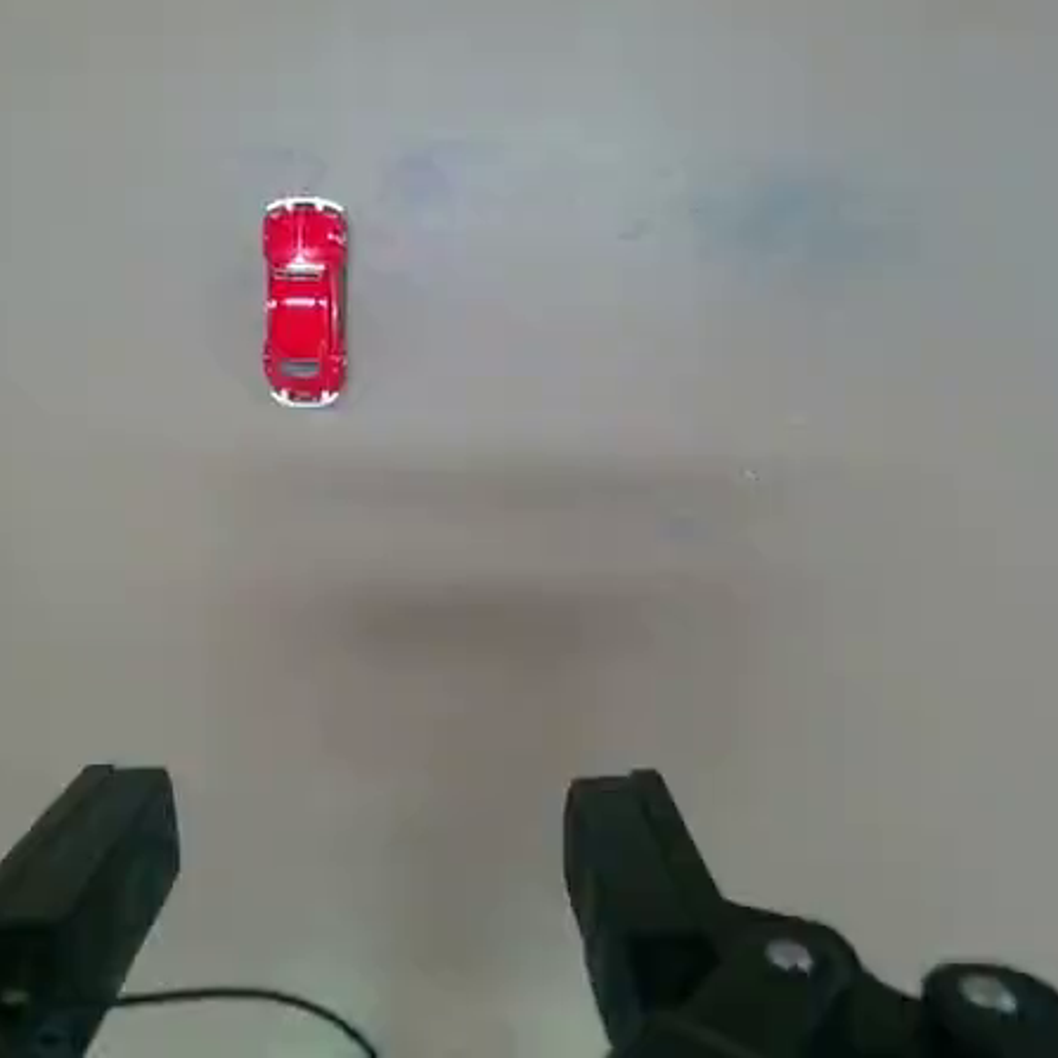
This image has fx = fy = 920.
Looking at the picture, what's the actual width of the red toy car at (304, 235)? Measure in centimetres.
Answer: I'd say 4.1 cm.
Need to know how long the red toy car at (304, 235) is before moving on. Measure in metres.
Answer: Best guess, 0.116 m.
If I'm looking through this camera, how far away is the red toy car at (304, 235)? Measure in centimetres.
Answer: I'd say 49.9 cm.
